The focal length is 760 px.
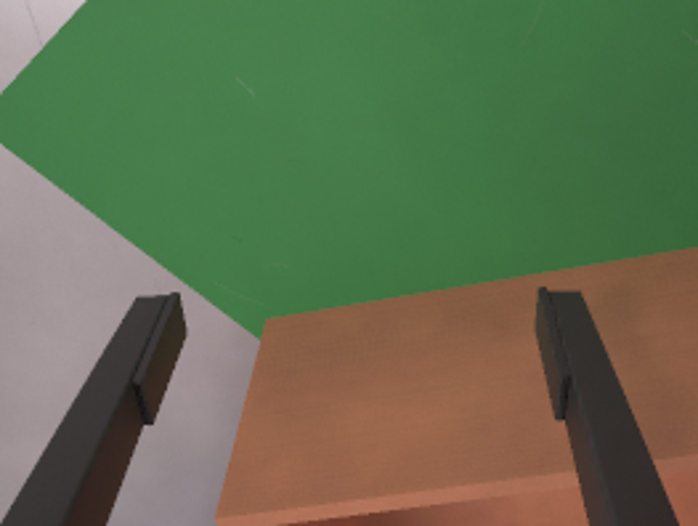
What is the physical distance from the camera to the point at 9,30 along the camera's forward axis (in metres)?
0.25

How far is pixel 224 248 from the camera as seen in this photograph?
0.29 metres

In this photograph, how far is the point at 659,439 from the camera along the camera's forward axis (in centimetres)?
21.7

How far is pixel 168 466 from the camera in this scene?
373mm

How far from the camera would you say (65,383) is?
0.34 m

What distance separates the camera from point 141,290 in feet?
1.01

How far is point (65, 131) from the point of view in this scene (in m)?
0.27
